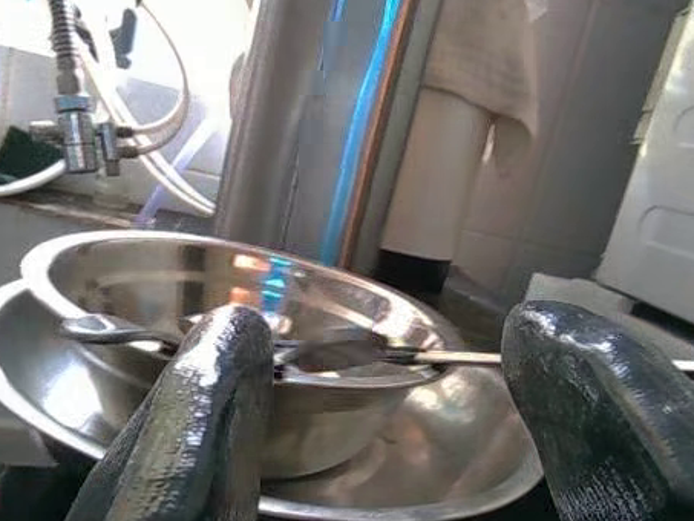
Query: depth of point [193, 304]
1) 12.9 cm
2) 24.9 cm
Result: 2
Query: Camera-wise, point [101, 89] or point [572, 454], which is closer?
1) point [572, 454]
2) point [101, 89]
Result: 1
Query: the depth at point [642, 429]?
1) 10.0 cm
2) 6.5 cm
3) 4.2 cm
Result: 2
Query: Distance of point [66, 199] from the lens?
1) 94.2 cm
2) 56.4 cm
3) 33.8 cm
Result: 2
